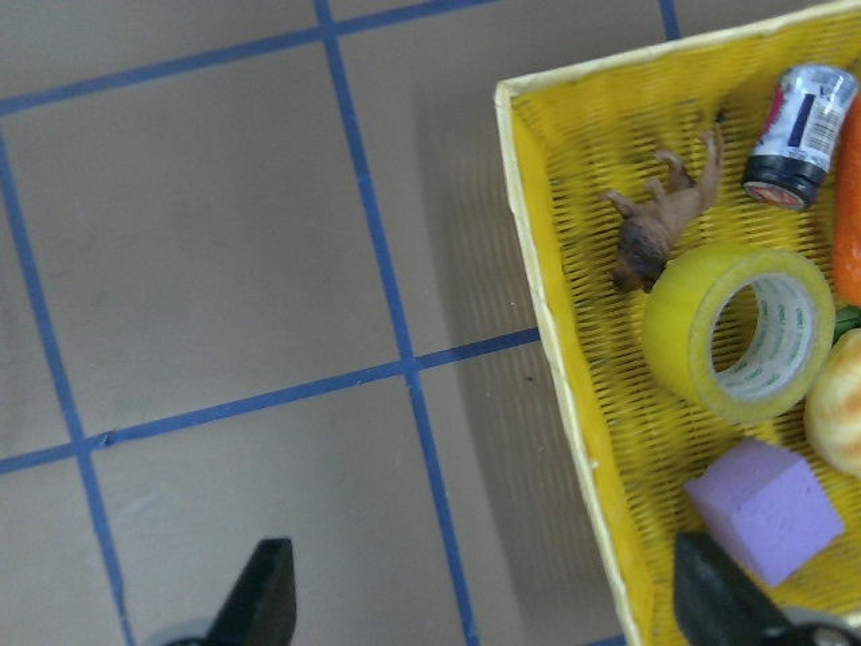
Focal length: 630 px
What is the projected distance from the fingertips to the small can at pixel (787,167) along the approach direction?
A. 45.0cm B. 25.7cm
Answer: B.
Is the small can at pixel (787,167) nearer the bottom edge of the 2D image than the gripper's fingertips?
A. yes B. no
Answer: B.
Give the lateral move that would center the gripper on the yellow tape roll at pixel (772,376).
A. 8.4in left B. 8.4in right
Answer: B.
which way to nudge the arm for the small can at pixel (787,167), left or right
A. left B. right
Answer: B.
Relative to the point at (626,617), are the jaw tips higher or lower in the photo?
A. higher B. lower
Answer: A.
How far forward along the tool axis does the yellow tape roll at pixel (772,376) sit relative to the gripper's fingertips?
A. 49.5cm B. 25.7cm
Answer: B.
